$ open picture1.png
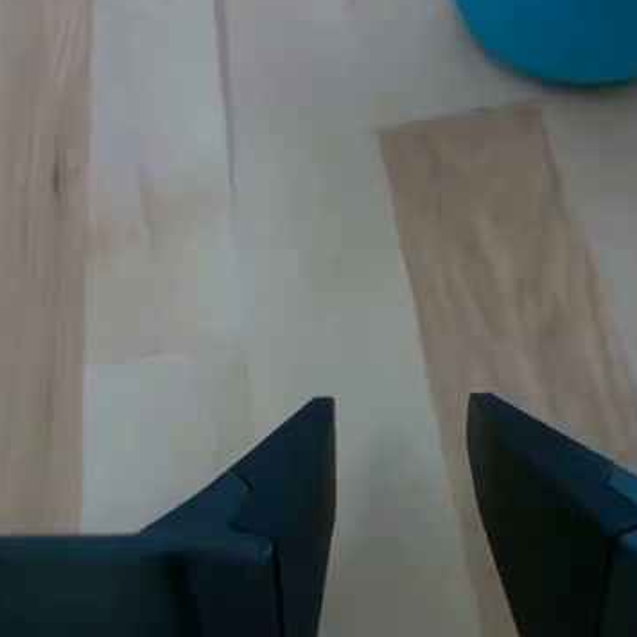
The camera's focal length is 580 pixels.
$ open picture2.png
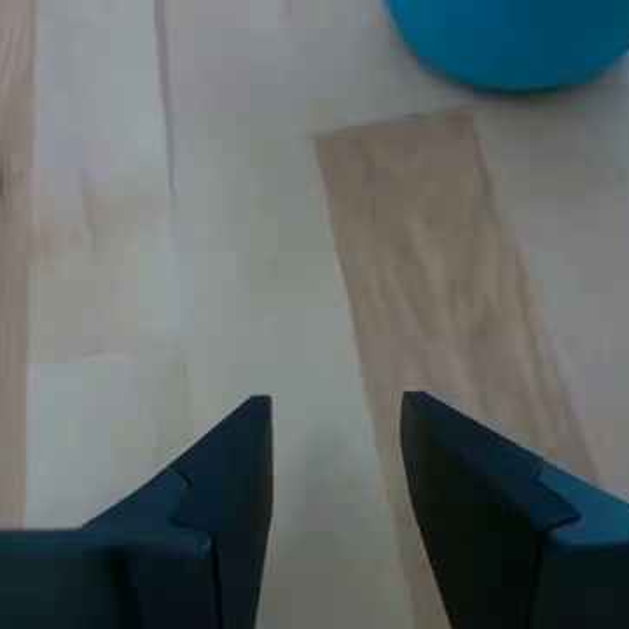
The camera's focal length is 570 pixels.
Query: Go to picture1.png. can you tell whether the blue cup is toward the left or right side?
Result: right
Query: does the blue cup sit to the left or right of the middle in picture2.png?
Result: right
